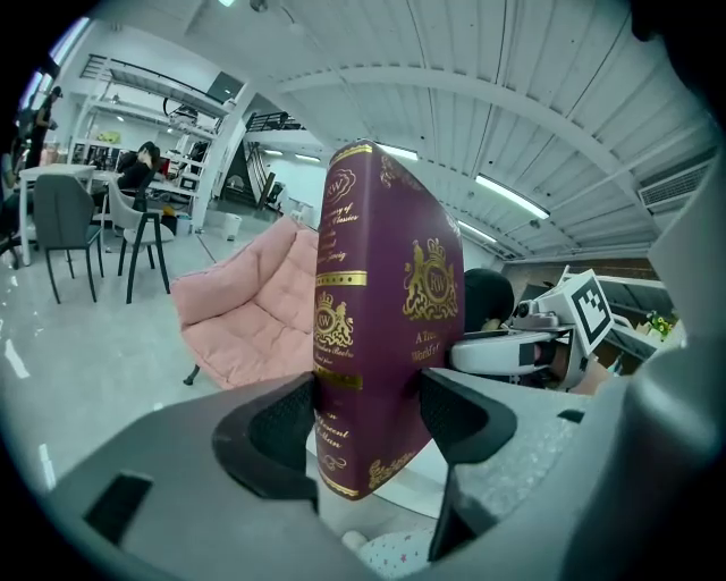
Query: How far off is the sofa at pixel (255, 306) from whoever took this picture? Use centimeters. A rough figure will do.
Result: 74 centimeters
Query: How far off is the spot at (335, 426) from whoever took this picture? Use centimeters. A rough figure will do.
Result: 7 centimeters
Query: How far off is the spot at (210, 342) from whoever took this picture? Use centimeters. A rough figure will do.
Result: 46 centimeters
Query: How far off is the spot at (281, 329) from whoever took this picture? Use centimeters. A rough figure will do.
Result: 75 centimeters
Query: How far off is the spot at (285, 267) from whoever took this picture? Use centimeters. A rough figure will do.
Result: 86 centimeters
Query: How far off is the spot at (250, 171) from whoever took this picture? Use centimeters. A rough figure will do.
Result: 467 centimeters
